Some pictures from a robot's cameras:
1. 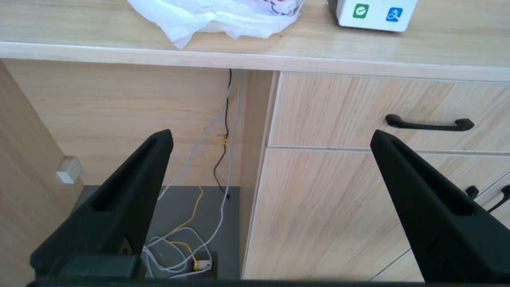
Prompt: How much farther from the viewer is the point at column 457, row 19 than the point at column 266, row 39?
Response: About 0.098 m

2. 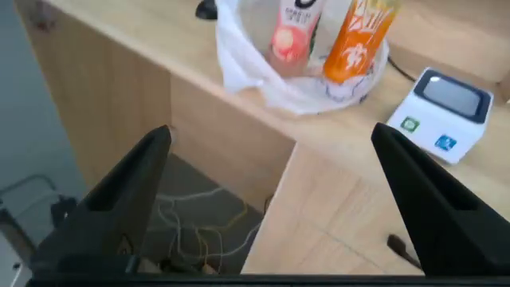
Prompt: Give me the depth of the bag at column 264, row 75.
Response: About 0.326 m

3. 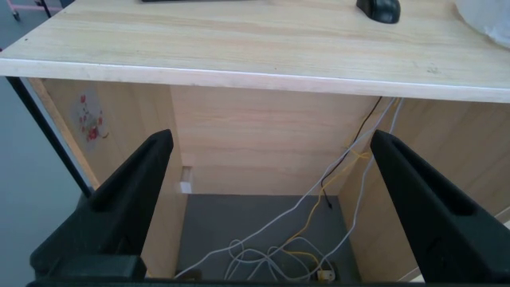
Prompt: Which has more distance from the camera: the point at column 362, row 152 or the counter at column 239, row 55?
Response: The point at column 362, row 152

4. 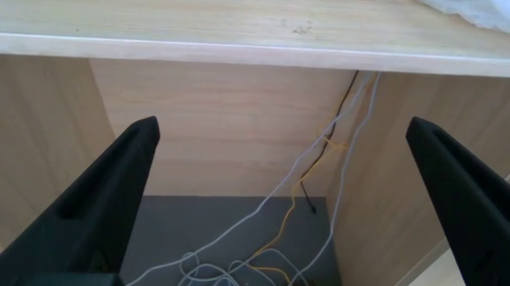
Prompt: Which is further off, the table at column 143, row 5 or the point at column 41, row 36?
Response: The table at column 143, row 5

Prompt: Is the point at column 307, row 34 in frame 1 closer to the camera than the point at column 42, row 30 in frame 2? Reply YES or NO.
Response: YES

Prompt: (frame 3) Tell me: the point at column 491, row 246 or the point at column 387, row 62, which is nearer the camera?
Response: The point at column 491, row 246

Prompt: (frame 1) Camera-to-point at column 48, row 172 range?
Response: About 1.011 m

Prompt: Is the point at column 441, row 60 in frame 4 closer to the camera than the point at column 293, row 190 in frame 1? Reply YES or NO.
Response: YES

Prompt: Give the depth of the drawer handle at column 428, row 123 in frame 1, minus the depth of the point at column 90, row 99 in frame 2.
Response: -0.538 m

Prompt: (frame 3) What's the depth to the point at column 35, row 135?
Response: About 1.355 m

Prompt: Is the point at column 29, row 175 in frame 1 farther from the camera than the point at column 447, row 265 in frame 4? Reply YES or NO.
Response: YES

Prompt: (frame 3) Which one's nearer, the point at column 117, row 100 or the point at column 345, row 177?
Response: The point at column 117, row 100

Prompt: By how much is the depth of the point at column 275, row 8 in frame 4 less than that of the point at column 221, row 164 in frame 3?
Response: 0.778 m

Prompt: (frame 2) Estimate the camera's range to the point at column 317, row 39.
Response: About 0.473 m

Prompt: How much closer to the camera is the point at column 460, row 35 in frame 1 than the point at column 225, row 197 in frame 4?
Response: 0.902 m

